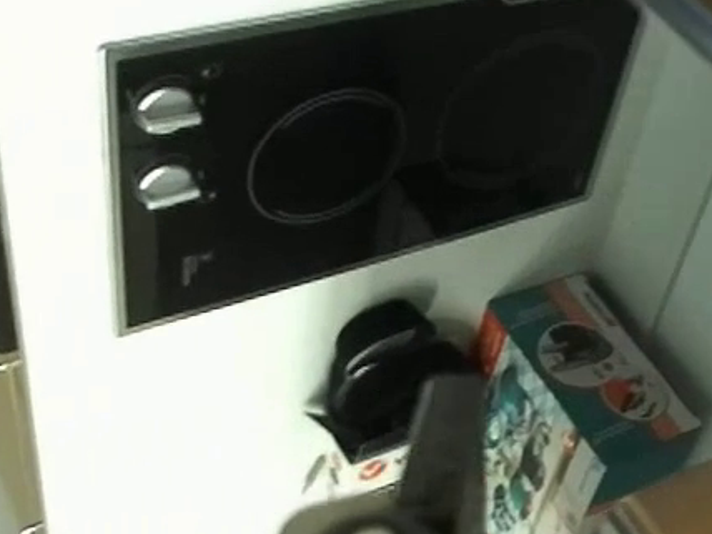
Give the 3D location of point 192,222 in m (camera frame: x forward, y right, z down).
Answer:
(1.059, -0.132, -0.038)

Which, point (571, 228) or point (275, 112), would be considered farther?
point (571, 228)

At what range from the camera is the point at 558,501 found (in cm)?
131.0

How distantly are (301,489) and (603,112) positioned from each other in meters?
0.58

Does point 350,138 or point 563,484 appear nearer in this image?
point 350,138

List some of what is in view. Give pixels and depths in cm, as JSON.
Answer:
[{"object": "black cooktop", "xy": [368, 160], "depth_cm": 110.2}]

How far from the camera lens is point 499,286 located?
1350 millimetres

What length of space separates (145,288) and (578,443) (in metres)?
0.46

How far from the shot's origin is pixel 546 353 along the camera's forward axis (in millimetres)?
1297

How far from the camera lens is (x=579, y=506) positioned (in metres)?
1.27

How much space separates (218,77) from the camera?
3.142 ft

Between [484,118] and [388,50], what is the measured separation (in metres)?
0.16

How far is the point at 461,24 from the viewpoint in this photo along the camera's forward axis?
1031 millimetres

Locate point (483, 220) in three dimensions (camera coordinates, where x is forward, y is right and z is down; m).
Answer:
(1.245, 0.131, -0.048)

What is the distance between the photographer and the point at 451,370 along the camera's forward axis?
1.31m

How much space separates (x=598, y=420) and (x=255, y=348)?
354 mm

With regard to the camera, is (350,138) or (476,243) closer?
(350,138)

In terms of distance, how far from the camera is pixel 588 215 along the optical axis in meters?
1.33
